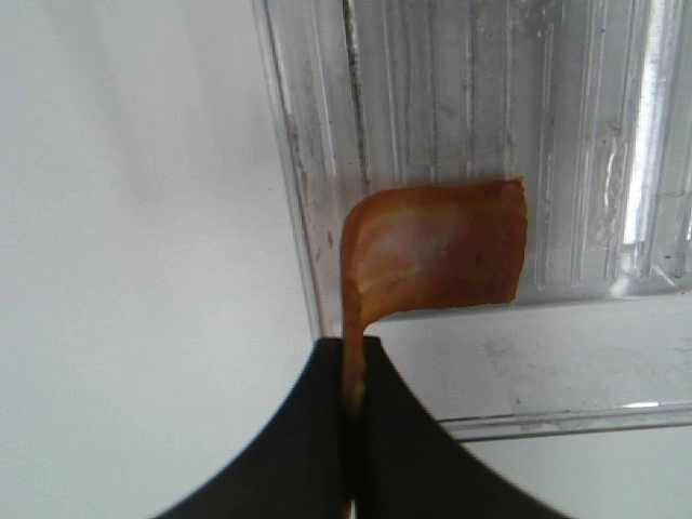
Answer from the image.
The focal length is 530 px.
* **range to the surface at (503, 97) (cm):** 16
* **range to the surface at (121, 316) (cm):** 19
* **range to the surface at (273, 483) (cm):** 7
* **range to the surface at (194, 104) (cm):** 16
* **range to the surface at (205, 491) (cm):** 6
